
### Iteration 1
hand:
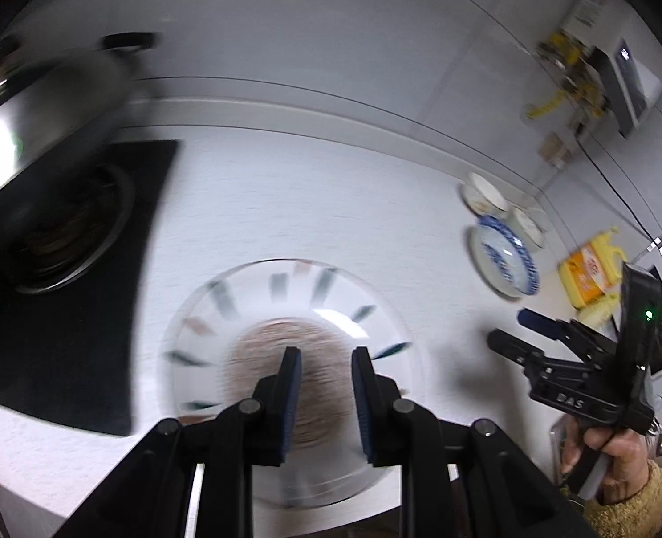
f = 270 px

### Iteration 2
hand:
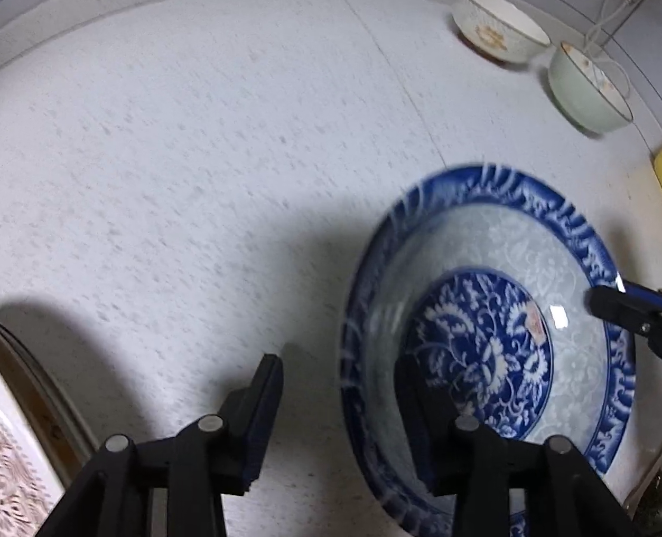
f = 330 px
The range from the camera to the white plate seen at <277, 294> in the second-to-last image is 22.4 centimetres.
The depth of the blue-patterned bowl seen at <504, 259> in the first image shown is 45.6 centimetres.
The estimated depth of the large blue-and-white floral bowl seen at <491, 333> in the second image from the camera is 14.9 centimetres.
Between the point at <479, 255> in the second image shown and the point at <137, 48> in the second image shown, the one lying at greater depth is the point at <137, 48> in the second image shown.
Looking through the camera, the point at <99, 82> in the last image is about 16.6 centimetres away.
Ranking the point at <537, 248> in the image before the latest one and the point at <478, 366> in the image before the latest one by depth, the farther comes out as the point at <537, 248> in the image before the latest one.
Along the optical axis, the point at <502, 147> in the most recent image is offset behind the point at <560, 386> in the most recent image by 6.2 centimetres.
